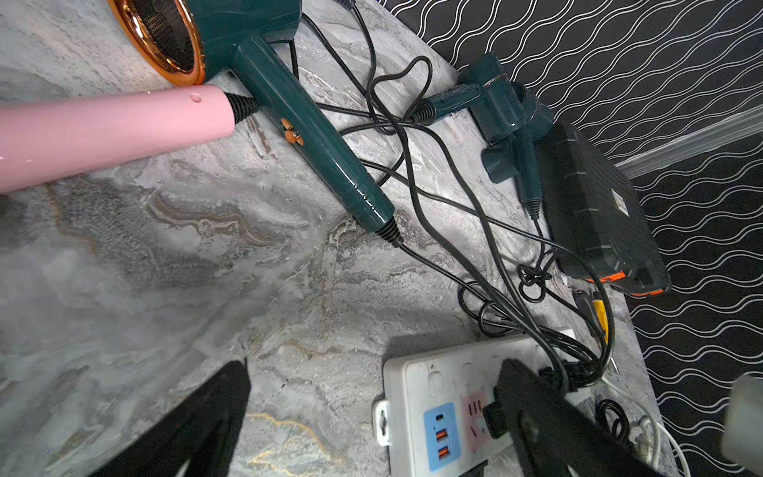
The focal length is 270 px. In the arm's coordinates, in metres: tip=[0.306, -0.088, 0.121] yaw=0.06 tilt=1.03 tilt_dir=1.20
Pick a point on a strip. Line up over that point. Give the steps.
Strip: at (417, 383)
Spot straight below the gripper: (280, 366)
Offset right in the image ≈ 0.093 m
Offset up in the image ≈ -0.013 m
Image right, in the arm's axes = (cos(yaw), sin(yaw)) = (cos(0.06), sin(0.06)) = (0.998, 0.060)
Image up, in the arm's axes = (-sin(yaw), cos(yaw)) = (-0.060, 0.998)
Move = offset right · image right + offset up · image up = 0.093 · (0.998, 0.060) + (-0.013) · (-0.060, 0.998) = (0.094, -0.007) m
Goal = tip + move = (0.306, -0.088) + (0.094, -0.007) = (0.400, -0.095) m
Length of the move = √(0.094² + (-0.007)²) = 0.094 m
Already lined up (within 0.02 m)? 0.094 ≥ 0.02, so no
